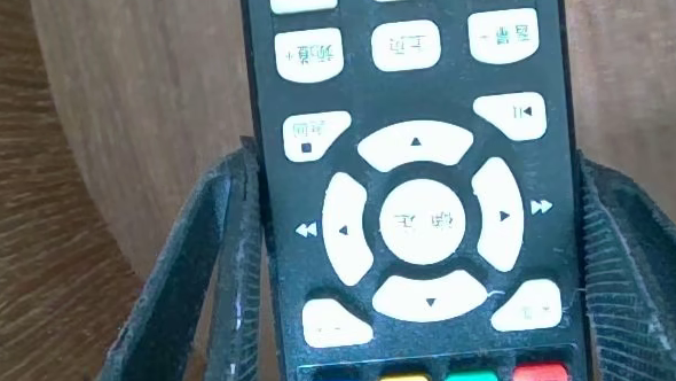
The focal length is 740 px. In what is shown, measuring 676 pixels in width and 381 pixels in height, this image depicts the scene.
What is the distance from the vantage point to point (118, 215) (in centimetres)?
22.2

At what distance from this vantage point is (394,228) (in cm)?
11.5

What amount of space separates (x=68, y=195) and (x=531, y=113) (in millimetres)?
143

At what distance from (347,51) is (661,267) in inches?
2.16

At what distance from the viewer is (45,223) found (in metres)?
0.188

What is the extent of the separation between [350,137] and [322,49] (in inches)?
0.56

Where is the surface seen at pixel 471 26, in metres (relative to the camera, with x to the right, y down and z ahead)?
(0.020, -0.025, 0.112)

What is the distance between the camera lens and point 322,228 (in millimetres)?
116

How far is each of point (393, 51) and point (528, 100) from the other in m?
0.022

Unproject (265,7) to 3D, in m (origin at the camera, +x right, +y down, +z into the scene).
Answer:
(-0.011, -0.028, 0.115)

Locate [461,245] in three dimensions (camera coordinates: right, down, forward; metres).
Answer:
(0.019, 0.008, 0.114)

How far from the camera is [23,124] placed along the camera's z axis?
196 millimetres

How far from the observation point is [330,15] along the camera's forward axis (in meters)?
0.114

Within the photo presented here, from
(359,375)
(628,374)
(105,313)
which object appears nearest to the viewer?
(628,374)

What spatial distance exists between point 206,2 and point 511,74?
0.125 metres

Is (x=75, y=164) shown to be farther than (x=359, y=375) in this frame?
Yes

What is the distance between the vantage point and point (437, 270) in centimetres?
11.4

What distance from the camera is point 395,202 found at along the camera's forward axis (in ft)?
0.376

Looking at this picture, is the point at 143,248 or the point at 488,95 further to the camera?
the point at 143,248

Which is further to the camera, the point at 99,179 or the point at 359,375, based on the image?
the point at 99,179

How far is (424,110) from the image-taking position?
0.113 m

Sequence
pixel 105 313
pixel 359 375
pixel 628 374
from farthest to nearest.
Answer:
pixel 105 313 > pixel 359 375 > pixel 628 374

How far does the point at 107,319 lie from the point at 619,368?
0.445 feet
